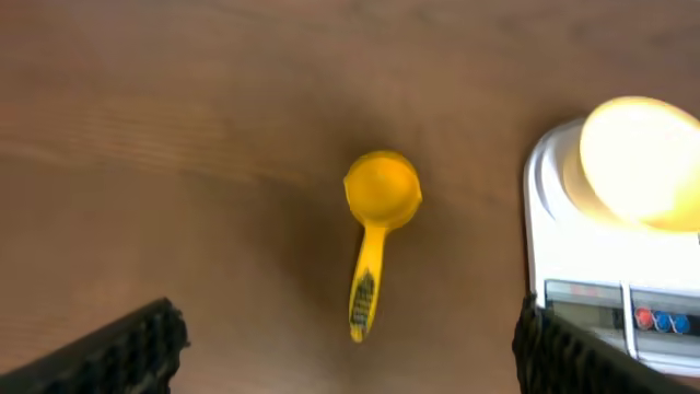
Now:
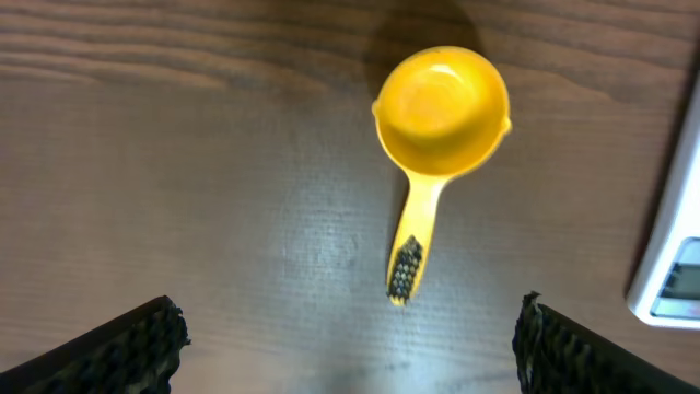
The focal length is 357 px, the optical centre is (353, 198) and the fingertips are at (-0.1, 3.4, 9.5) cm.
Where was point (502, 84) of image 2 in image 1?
[414, 170]
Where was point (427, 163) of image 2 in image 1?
[375, 215]
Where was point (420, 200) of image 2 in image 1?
[372, 241]
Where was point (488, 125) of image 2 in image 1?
[409, 196]
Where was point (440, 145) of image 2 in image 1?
[383, 204]
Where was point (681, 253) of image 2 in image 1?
[547, 290]
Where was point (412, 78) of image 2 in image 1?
[367, 163]
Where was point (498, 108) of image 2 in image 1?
[414, 186]
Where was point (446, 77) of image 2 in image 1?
[386, 165]
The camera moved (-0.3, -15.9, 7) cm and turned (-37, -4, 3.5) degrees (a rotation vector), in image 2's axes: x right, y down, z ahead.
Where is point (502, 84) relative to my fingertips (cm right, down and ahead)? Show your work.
Same point in image 1: (414, 170)
Lens distortion: small
With the camera's turn undone = (414, 170) rotated by (37, 4, -3.5) degrees = (455, -128)
Parallax in y = -128 − 84 = -212 px
Pixels from centre = -128 − 198 = -326 px
Depth = (focal length × move down − pixels from centre × move ahead) / parallax = (357 × (-15.9) − (-326) × 7) / (-212) = (-5676.3 − (-2282)) / (-212) = -3394.3 / (-212) = 16.0 cm
Right of the camera = (x − centre x) × depth / focal length = (502 − 353) × 16.0 / 357 = 6.7 cm
Down from the camera = (y − centre y) × depth / focal length = (84 − 198) × 16.0 / 357 = -5.1 cm
From the fingertips = (right, down, depth) − fingertips = (6.7, -5.1, 16.0) − (-0.1, 3.4, 9.5) = (6.8, -8.5, 6.5) cm
Between the fingers? no
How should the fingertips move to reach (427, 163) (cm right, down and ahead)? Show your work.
Same point in image 1: (375, 215)
Lens distortion: small
With the camera's turn undone = (375, 215) rotated by (37, 4, -3.5) degrees = (401, -49)
Parallax in y = -49 − 163 = -212 px
Pixels from centre = -49 − 198 = -247 px
Depth = (focal length × move down − pixels from centre × move ahead) / parallax = (357 × (-15.9) − (-247) × 7) / (-212) = (-5676.3 − (-1729)) / (-212) = -3947.3 / (-212) = 18.6 cm
Right of the camera = (x − centre x) × depth / focal length = (427 − 353) × 18.6 / 357 = 3.9 cm
Down from the camera = (y − centre y) × depth / focal length = (163 − 198) × 18.6 / 357 = -1.8 cm
From the fingertips = (right, down, depth) − fingertips = (3.9, -1.8, 18.6) − (-0.1, 3.4, 9.5) = (4.0, -5.2, 9.1) cm
Between the fingers? no
